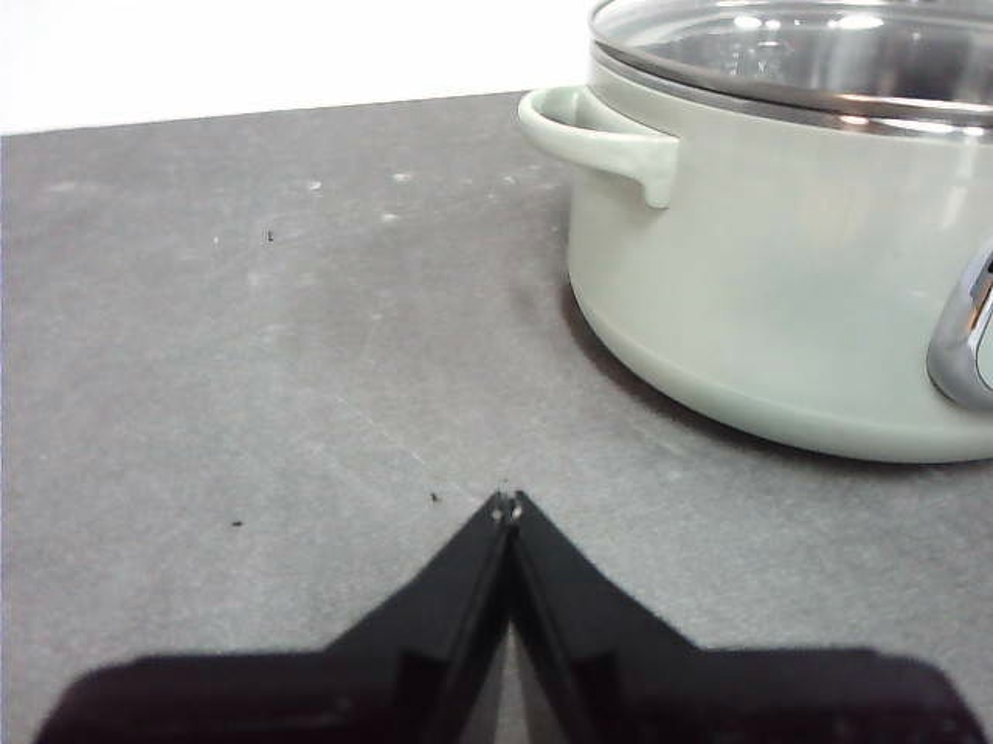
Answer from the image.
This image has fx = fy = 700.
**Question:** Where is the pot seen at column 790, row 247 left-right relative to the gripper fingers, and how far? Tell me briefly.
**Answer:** Should be 88 millimetres to the right.

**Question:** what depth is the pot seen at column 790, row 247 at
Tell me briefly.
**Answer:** It's about 220 millimetres away.

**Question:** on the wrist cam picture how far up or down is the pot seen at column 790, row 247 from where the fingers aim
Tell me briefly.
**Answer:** It's 32 millimetres up.

